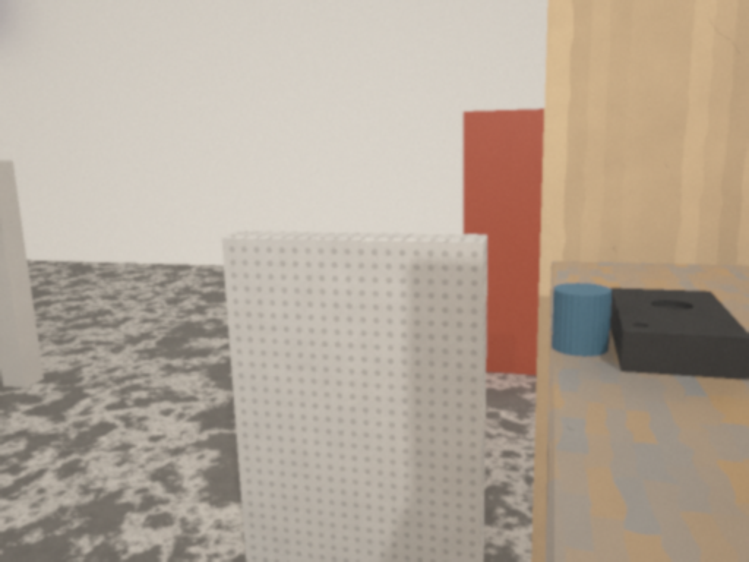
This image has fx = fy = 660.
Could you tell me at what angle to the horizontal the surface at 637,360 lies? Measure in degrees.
90 deg
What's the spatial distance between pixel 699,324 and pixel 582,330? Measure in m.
0.05 m
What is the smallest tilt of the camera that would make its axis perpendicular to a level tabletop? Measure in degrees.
77 deg
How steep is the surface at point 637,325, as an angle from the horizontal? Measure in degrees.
2 deg
